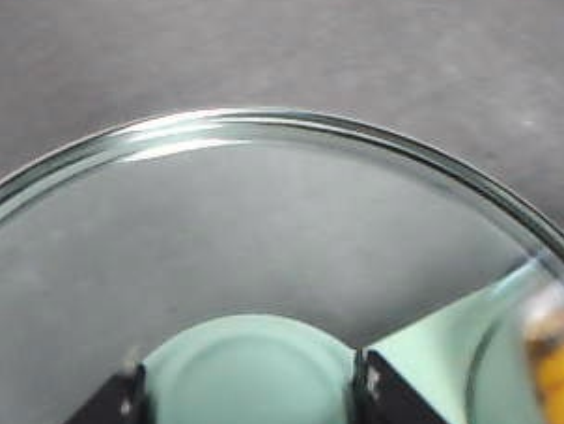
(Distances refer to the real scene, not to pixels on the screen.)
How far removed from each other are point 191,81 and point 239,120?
0.390 meters

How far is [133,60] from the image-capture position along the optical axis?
569 mm

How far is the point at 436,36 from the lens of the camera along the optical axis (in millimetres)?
589

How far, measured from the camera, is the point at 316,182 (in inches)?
18.57

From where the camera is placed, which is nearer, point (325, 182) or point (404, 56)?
point (325, 182)

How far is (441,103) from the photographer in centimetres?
56.2

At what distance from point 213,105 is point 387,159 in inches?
15.10

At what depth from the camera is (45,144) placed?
534 mm

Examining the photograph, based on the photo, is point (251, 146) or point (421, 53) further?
point (421, 53)

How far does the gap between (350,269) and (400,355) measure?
0.206 ft

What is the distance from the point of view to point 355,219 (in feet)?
1.561

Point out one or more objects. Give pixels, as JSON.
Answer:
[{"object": "clear disc", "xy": [198, 236]}]

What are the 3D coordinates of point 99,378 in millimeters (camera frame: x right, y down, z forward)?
(-97, 89, 453)

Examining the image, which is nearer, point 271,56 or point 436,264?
point 436,264

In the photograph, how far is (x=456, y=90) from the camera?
56.7 centimetres

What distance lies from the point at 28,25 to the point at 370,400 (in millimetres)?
534

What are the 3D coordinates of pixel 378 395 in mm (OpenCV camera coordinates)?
(12, 23, 107)

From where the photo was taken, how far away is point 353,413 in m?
0.112
